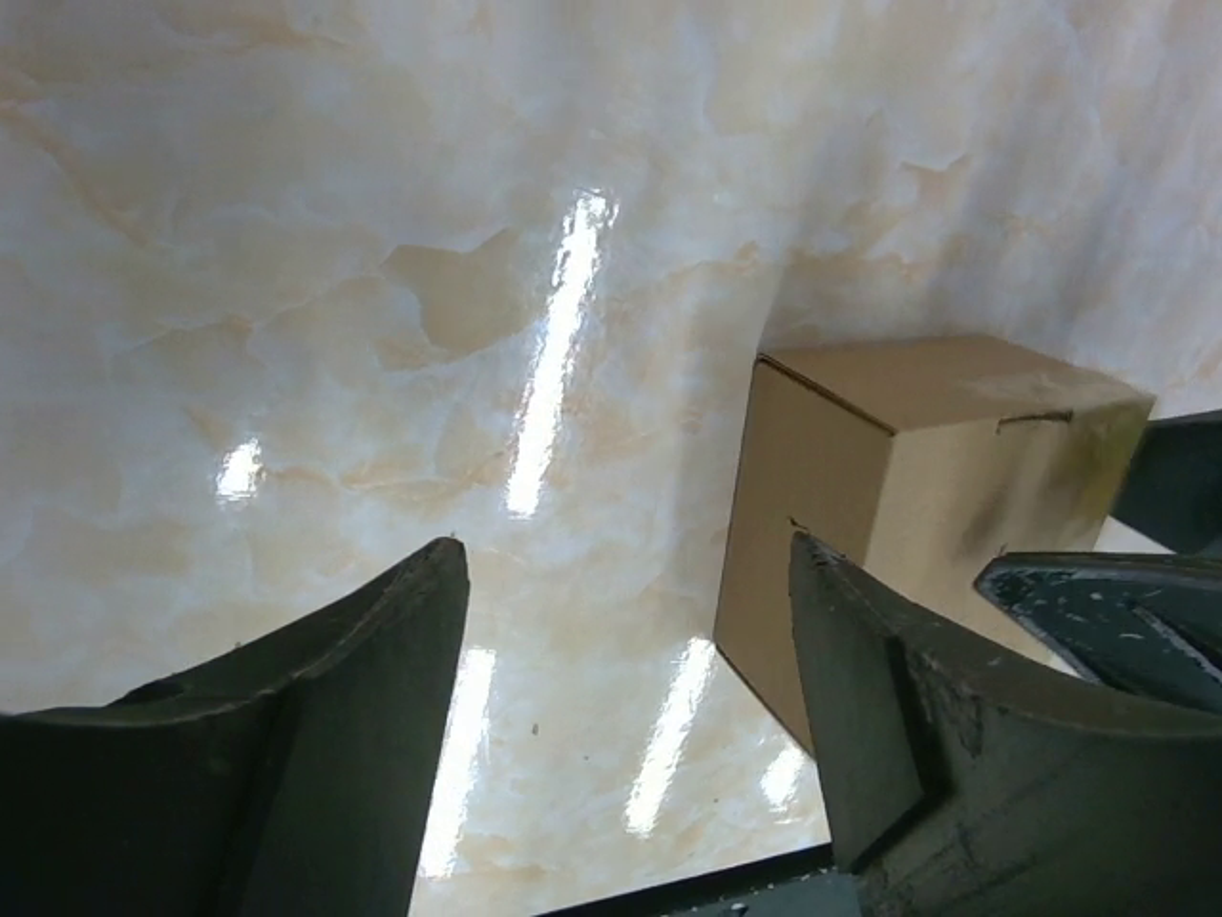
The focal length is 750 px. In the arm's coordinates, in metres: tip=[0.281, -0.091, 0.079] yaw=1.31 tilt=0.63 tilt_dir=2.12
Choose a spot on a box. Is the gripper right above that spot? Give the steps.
Box: pixel (948, 453)
Going straight down, the gripper lands at: (516, 438)
Error right in the image ≈ 0.094 m
Error up in the image ≈ 0.001 m
Image right, in the arm's axes = (cos(yaw), sin(yaw)) = (cos(1.31), sin(1.31)) = (0.258, 0.966)
Image up, in the arm's axes = (-sin(yaw), cos(yaw)) = (-0.966, 0.258)
Move = error right × image right + error up × image up = 0.094 × (0.258, 0.966) + 0.001 × (-0.966, 0.258) = (0.023, 0.091) m
Goal = tip + move = (0.281, -0.091) + (0.023, 0.091) = (0.304, 0.000) m
Length of the move = √(0.023² + 0.091²) = 0.094 m
Lined up (within 0.02 m)? 0.094 ≥ 0.02, so no
